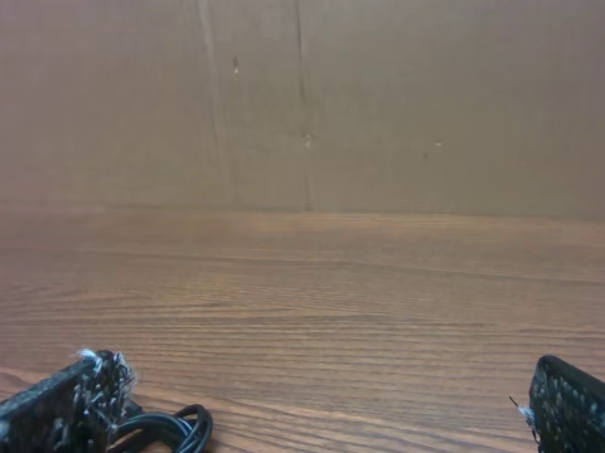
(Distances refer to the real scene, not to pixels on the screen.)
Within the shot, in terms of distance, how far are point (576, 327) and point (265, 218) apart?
0.436 metres

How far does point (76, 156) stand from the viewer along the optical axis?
0.740 m

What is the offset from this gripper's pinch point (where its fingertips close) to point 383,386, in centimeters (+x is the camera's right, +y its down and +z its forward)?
(5.7, 9.3, 22.5)

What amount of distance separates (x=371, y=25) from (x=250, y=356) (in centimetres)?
43.3

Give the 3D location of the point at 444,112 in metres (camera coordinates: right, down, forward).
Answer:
(0.194, -0.156, 0.544)

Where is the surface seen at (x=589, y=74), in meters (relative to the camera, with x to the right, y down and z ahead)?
(0.357, -0.189, 0.478)

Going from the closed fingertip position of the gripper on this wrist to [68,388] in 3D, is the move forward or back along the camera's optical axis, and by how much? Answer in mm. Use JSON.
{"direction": "back", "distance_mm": 17}

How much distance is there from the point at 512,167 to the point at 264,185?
37.2cm

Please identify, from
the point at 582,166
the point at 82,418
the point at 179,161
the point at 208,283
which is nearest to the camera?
the point at 82,418

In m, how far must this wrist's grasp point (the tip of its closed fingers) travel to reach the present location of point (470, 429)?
0.238

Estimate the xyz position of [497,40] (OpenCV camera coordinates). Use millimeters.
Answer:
(245, -234, 493)

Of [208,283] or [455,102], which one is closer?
[208,283]

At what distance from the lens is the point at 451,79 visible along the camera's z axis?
52.5cm

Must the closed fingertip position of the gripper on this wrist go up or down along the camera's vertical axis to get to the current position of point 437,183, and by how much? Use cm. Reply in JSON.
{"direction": "up", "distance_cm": 9.8}

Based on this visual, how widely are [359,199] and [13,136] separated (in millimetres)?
624

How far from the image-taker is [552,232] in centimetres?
51.7

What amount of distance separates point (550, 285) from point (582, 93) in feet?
0.850

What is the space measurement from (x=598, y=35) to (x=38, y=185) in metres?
0.915

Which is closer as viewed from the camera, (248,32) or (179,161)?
(248,32)

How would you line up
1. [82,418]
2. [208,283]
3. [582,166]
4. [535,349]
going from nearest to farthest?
[82,418]
[535,349]
[208,283]
[582,166]

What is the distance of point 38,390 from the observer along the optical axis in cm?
7.5

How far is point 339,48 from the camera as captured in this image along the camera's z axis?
1.805 ft

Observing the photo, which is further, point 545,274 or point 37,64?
point 37,64

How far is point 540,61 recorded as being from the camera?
48.8 cm

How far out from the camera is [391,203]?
617mm

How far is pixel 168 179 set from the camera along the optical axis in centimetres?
70.7

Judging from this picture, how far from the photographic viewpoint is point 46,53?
675 mm
